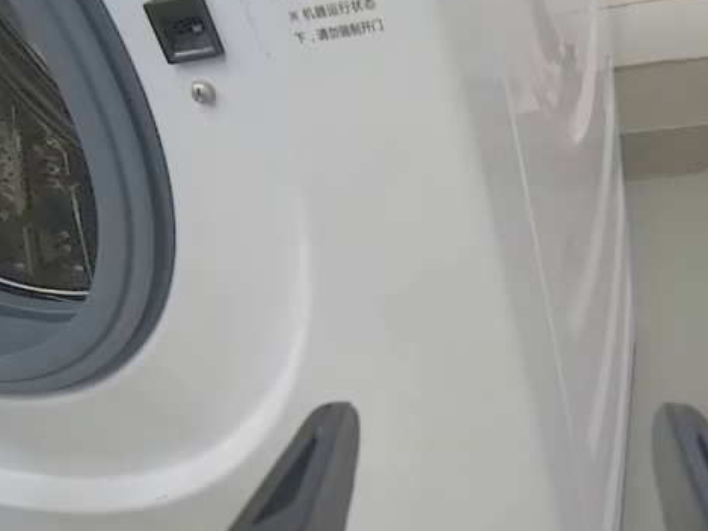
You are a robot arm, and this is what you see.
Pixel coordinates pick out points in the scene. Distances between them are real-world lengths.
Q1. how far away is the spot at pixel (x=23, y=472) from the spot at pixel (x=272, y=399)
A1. roughly 20.7 centimetres

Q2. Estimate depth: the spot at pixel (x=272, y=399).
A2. roughly 33.9 centimetres

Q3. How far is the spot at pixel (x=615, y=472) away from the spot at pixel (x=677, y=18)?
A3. roughly 72.4 centimetres

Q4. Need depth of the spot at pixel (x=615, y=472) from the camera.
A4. roughly 47.9 centimetres

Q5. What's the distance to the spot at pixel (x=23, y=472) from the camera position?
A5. roughly 46.0 centimetres

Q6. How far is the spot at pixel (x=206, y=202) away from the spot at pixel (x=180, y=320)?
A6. roughly 7.1 centimetres

